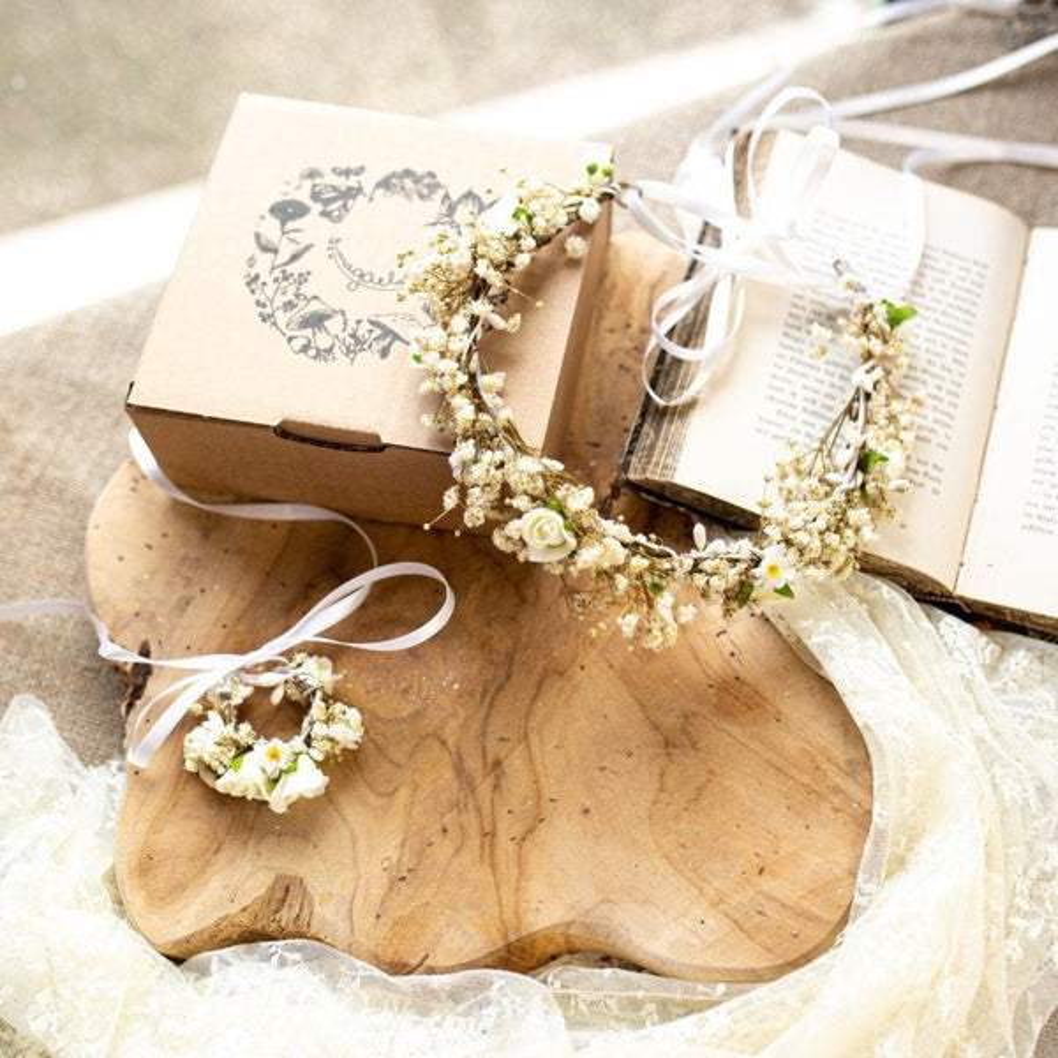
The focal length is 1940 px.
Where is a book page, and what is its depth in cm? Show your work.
Position in the image: (819, 385)
Edges: (755, 508), (953, 191)
Apparent size = sqrt((953 - 755)^2 + (508 - 191)^2) = 374 px
Real size ≈ 14.3 cm
Depth = focal length * real size / apparent size = 1940 * 14.3 / 374 = 74.2 cm
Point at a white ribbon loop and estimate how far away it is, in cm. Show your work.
Position in the image: (736, 240)
Edges: (651, 395), (810, 89)
Apparent size = sqrt((810 - 651)^2 + (395 - 89)^2) = 345 px
Real size ≈ 13.3 cm
Depth = focal length * real size / apparent size = 1940 * 13.3 / 345 = 74.8 cm
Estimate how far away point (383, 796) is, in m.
0.715
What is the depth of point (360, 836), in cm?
70.9
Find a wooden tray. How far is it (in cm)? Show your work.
Position in the image: (491, 748)
Edges: (115, 637), (866, 822)
Apparent size = sqrt((866 - 115)^2 + (822 - 637)^2) = 773 px
Real size ≈ 28.4 cm
Depth = focal length * real size / apparent size = 1940 * 28.4 / 773 = 71.3 cm
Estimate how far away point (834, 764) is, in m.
0.712
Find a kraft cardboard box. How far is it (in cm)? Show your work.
Position in the image: (335, 311)
Edges: (166, 469), (526, 138)
Apparent size = sqrt((526 - 166)^2 + (469 - 138)^2) = 489 px
Real size ≈ 18.0 cm
Depth = focal length * real size / apparent size = 1940 * 18.0 / 489 = 71.4 cm
